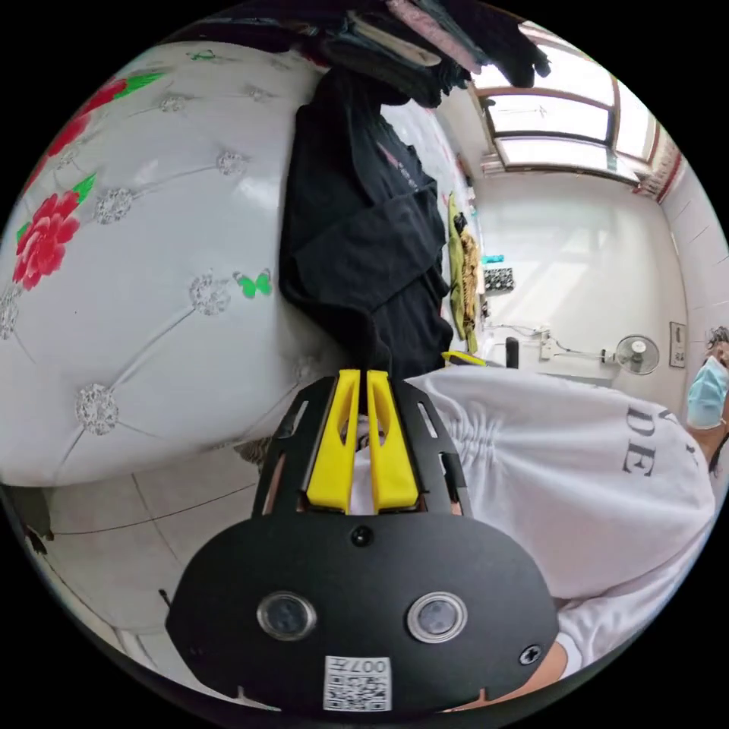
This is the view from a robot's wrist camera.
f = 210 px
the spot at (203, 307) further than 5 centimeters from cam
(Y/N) Y
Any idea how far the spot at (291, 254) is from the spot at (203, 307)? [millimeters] 87
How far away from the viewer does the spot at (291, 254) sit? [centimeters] 16.0
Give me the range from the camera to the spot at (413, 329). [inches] 14.2
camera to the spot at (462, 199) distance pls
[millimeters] 1016
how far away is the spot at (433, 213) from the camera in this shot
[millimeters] 416
